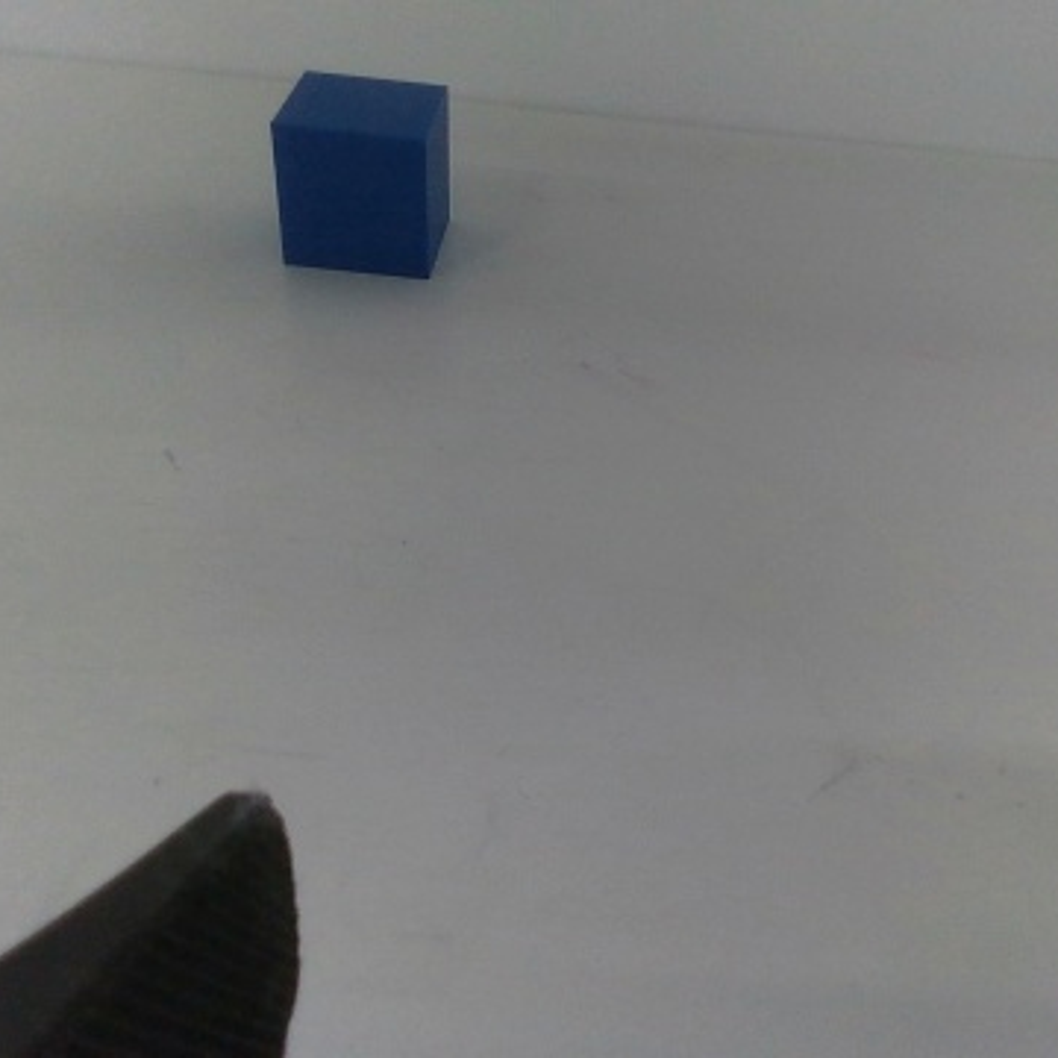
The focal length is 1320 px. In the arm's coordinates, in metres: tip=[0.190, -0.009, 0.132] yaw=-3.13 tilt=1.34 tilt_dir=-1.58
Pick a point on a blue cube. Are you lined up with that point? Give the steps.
Blue cube: pixel (357, 174)
Where the gripper would land, going straight down: below the image
Error right in the image ≈ -0.096 m
Error up in the image ≈ 0.359 m
Image right, in the arm's axes = (cos(yaw), sin(yaw)) = (cos(-3.13), sin(-3.13)) = (-1.000, -0.012)
Image up, in the arm's axes = (-sin(yaw), cos(yaw)) = (0.012, -1.000)
Move = error right · image right + error up · image up = -0.096 · (-1.000, -0.012) + 0.359 · (0.012, -1.000) = (0.100, -0.358) m
Target = tip + move = (0.190, -0.009) + (0.100, -0.358) = (0.290, -0.367) m
Length of the move = √(0.100² + (-0.358)²) = 0.372 m
Lined up (within 0.02 m)? 0.372 ≥ 0.02, so no
